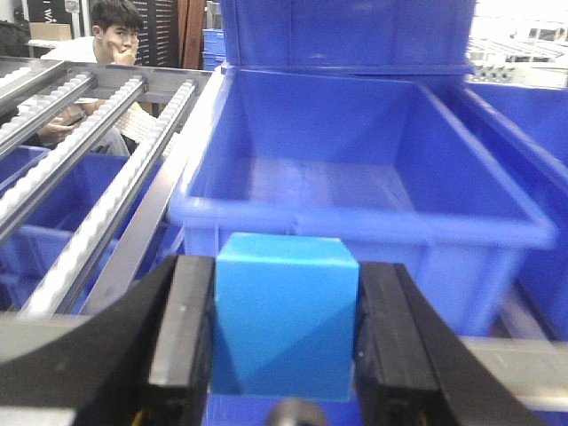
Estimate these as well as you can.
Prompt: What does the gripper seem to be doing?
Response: Holding an object near an open bin

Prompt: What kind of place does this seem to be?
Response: It looks like an indoor workspace or warehouse-style area with metal roller racks and plastic bins.

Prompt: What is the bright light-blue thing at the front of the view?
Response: It is a light-blue block with slightly rounded edges.

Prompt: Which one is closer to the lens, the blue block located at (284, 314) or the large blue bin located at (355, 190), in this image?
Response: The blue block.

